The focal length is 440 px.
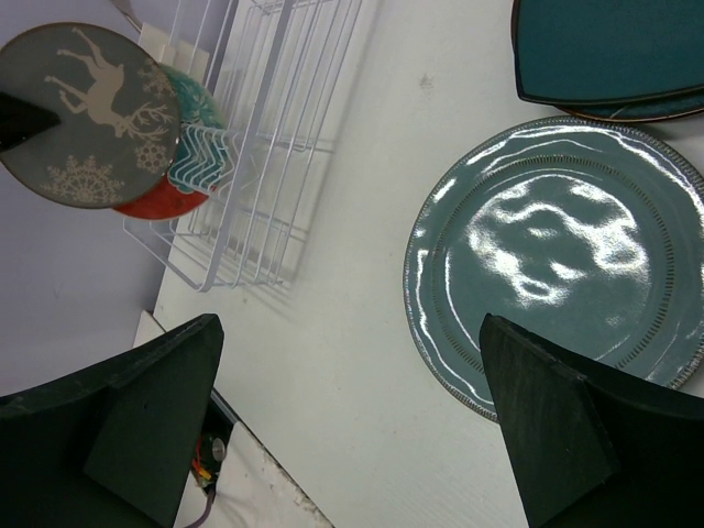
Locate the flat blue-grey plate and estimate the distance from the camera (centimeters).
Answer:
[562,259], 29.6 centimeters

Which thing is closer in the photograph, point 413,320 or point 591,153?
point 591,153

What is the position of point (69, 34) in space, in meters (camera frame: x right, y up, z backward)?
(-0.308, 0.252, -0.474)

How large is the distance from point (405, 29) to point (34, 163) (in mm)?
439

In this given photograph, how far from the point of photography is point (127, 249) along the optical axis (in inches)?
30.47

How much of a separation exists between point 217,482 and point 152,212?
379 millimetres

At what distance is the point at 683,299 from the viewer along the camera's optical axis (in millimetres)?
236

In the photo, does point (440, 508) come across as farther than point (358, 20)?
No

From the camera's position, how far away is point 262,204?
592 mm

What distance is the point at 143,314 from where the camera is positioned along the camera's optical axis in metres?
0.828

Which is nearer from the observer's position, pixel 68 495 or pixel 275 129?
pixel 68 495

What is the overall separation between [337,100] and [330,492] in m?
0.428

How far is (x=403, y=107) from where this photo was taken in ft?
1.430

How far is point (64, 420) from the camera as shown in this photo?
2.74 inches

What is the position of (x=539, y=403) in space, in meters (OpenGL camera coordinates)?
(0.044, -0.033, -0.100)

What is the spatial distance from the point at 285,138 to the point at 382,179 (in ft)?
0.647

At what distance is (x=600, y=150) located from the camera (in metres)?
0.277

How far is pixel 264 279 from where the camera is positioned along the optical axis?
1.842ft
